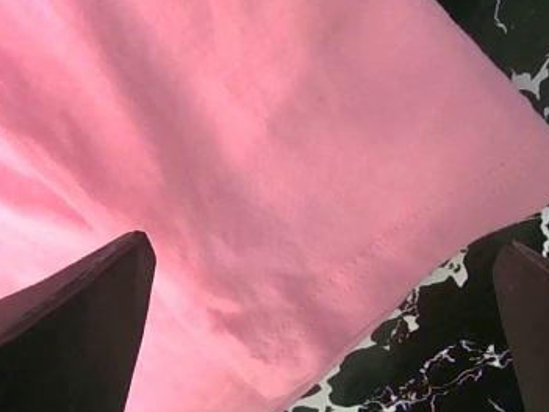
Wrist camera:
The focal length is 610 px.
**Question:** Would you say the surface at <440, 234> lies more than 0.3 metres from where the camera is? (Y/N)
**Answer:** N

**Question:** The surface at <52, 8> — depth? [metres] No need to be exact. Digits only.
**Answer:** 0.16

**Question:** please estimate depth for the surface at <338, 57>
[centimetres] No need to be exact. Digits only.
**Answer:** 16

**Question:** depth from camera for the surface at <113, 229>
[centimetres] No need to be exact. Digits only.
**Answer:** 18

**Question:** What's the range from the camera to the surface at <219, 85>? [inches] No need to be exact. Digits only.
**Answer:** 7

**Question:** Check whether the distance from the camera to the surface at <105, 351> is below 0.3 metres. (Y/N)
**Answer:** Y

